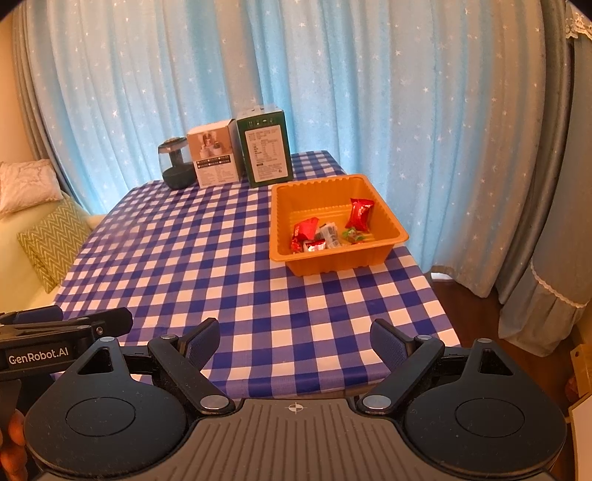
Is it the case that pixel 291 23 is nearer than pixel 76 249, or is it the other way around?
pixel 291 23

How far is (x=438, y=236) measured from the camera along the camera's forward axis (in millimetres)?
1185

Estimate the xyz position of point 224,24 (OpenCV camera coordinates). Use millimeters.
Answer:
(-236, -771, 656)

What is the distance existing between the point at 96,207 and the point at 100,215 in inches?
7.02

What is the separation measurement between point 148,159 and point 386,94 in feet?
3.522

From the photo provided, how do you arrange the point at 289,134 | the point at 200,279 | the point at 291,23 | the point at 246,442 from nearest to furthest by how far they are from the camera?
the point at 246,442
the point at 200,279
the point at 291,23
the point at 289,134

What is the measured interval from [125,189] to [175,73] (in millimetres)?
701

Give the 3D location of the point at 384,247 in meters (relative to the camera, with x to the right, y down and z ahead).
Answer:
(0.139, -0.013, 0.416)

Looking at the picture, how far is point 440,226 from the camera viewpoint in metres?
1.134

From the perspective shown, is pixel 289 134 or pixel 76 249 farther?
pixel 76 249

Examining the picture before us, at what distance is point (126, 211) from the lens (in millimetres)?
776

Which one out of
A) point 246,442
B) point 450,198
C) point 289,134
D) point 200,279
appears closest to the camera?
point 246,442

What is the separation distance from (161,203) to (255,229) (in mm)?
398

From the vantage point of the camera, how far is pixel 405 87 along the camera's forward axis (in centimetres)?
77.0

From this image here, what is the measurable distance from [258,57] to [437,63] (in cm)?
62.9

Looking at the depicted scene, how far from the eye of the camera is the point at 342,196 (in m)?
0.612

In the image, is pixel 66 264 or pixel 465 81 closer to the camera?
pixel 465 81

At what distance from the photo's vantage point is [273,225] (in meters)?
0.474

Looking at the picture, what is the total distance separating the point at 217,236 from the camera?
0.590 meters

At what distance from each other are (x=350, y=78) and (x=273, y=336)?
2.986ft

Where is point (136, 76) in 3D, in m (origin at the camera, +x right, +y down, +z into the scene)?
(-0.677, -0.766, 0.851)

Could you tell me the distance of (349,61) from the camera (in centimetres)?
79.6

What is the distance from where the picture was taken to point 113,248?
0.612 metres
